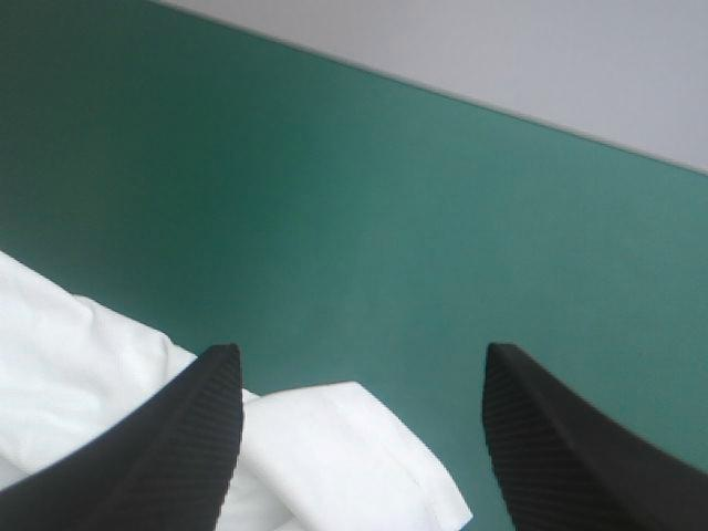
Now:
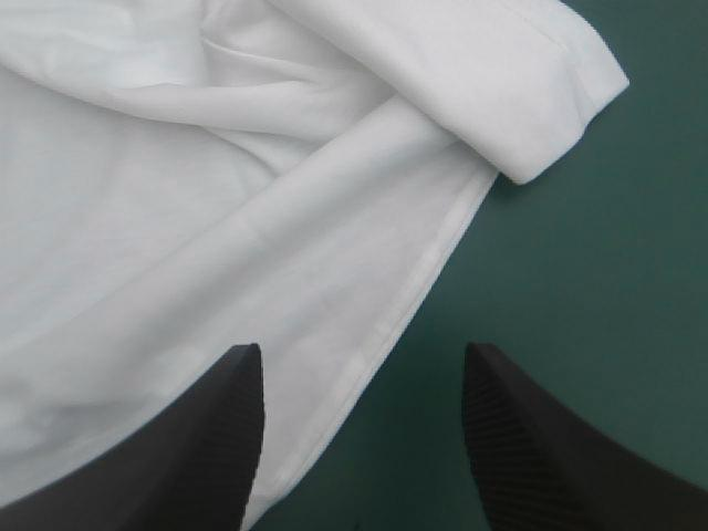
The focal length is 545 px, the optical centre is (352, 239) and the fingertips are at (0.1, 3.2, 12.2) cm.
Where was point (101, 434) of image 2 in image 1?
out of view
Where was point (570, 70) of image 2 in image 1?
[428, 507]
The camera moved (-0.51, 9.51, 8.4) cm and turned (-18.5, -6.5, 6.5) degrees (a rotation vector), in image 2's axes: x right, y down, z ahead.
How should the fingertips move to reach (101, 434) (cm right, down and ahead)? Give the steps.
In image 1: out of view, so can't triangulate
Depth by eye ≈ 22.4 cm
Right of the camera ≈ -10.2 cm
Down from the camera ≈ 7.9 cm
From the fingertips = (right, down, depth) - fingertips = (-10.2, 7.9, 22.4) - (0.1, 3.2, 12.2) = (-10.3, 4.7, 10.2) cm
Between the fingers? no
